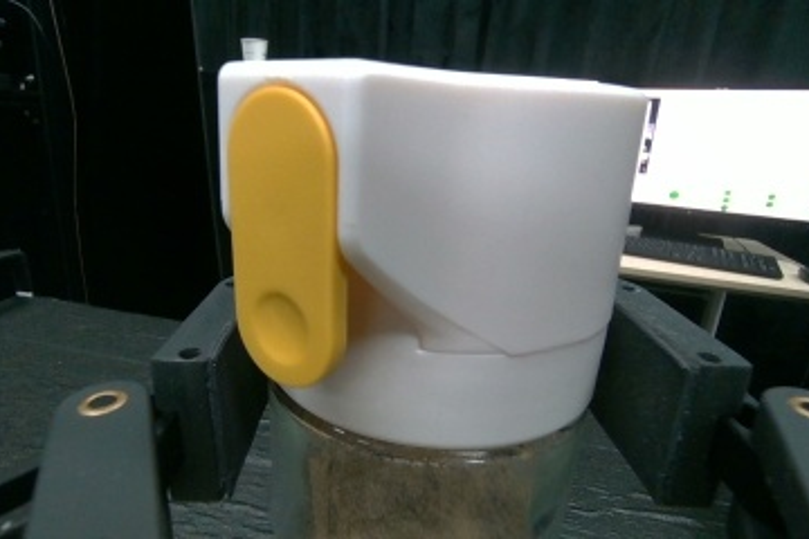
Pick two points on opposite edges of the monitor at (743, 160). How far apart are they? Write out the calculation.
True size ≈ 36.3 cm
Edges: (738, 215), (750, 90)
Size in the image = sqrt((750 - 738)^2 + (215 - 90)^2) = 126 px
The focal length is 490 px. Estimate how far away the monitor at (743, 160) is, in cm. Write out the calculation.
Distance from the camera = focal length * true size / size in the image = 490 * 36.3 / 126 = 141.2 cm
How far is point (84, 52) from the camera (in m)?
1.177
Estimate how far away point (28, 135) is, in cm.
113.5
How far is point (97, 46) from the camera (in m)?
1.195
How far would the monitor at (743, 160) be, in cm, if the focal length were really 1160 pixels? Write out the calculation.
Distance from the camera = focal length * true size / size in the image = 1160 * 36.3 / 126 = 334.2 cm
